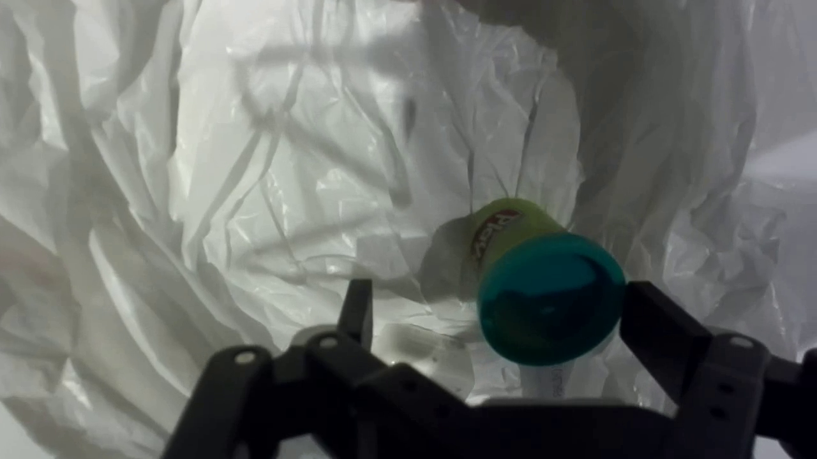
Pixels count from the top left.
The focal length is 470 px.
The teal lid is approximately 2 inches in width.
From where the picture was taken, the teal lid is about 6 inches away.
